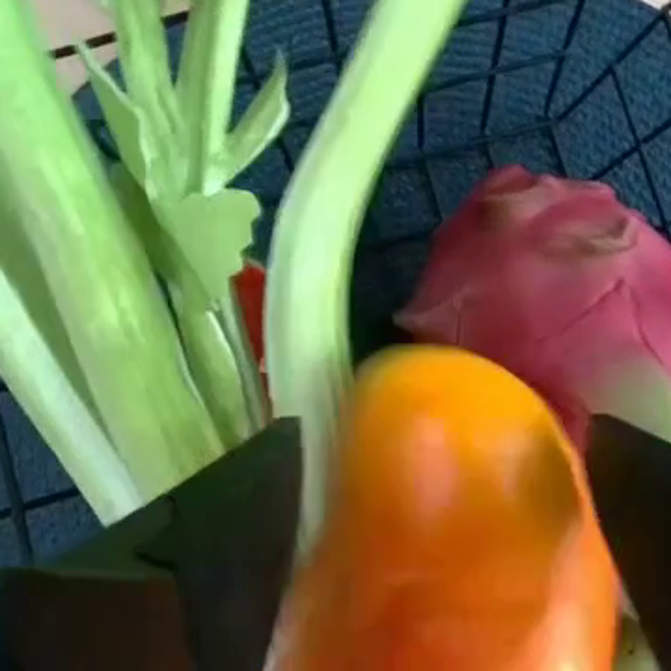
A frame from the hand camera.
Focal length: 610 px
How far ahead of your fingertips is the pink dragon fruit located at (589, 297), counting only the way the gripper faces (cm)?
3.9

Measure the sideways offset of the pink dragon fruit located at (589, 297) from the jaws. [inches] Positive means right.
1.4

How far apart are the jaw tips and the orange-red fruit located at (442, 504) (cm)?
1.4

